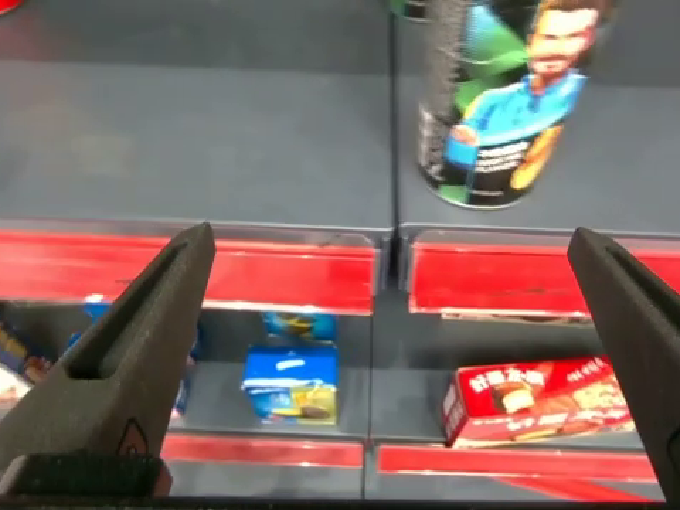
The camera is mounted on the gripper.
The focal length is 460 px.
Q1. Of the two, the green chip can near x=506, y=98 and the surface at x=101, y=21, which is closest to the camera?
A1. Closer: the green chip can near x=506, y=98

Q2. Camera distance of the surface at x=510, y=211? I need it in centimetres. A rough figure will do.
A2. Approximately 25 centimetres.

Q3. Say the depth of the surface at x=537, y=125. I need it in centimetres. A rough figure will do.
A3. Around 21 centimetres.

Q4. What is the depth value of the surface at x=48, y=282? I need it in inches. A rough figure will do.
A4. Approximately 10 inches.

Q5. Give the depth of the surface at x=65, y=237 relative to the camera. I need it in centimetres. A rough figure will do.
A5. About 25 centimetres.

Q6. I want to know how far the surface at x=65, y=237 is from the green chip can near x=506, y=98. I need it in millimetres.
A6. Looks like 230 millimetres.

